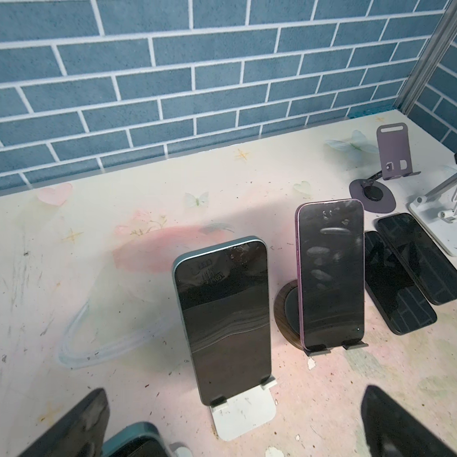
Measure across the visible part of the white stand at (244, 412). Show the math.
Real span ≈ 6.5 cm
Edge pixels: (215, 426), (273, 399)
Span in the image = sqrt((273 - 215)^2 + (426 - 399)^2) = 64 px
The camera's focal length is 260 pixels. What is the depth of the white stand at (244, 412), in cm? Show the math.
Depth = focal length * real span / span in the image = 260 * 6.5 / 64 = 26.4 cm
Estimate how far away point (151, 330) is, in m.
0.31
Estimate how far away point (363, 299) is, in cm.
26.9
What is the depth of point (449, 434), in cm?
27.5
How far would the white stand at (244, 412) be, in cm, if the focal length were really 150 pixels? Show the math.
Depth = focal length * real span / span in the image = 150 * 6.5 / 64 = 15.2 cm
